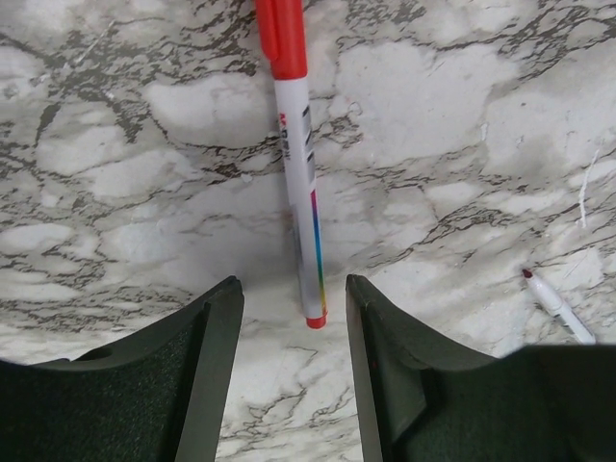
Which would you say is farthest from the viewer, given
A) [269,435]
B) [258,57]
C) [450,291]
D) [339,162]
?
[269,435]

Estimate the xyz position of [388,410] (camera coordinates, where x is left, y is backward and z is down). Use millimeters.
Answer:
(-15, -74, 34)

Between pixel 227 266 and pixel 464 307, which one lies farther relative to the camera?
pixel 464 307

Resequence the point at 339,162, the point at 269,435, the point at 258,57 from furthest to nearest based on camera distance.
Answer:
the point at 269,435 > the point at 339,162 > the point at 258,57

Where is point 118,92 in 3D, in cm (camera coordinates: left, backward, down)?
(5.7, -11.0, -4.2)

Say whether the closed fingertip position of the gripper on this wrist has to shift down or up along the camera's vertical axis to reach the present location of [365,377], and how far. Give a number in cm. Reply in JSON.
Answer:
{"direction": "down", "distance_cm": 2.0}

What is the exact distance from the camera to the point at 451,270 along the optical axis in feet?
0.565

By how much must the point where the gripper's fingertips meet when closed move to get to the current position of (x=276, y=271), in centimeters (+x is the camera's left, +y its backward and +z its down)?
(0.7, -0.3, -0.4)

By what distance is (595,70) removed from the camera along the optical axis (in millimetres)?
137

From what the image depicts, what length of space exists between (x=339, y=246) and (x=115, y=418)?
10.7 cm

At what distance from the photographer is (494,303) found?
0.622 feet

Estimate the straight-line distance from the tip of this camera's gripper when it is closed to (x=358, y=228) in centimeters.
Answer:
3.4

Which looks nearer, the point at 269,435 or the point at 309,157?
the point at 309,157

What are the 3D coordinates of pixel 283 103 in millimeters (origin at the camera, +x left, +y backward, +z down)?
(8, -113, -40)

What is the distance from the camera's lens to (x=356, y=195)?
0.469 feet

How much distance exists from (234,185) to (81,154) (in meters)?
0.048

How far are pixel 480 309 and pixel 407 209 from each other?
0.077 m

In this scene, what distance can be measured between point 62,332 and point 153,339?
0.089m

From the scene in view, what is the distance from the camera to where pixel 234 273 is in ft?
0.488

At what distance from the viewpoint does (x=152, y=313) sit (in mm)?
150

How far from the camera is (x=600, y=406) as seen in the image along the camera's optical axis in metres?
0.032

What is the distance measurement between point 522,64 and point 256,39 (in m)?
0.092

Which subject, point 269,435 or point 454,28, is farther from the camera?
point 269,435

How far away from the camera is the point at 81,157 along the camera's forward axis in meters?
0.116

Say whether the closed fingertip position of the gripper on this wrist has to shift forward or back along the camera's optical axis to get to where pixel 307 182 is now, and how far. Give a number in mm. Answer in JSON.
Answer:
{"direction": "back", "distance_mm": 22}

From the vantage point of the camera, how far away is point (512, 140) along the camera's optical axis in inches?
5.69

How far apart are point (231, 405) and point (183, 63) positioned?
156 mm
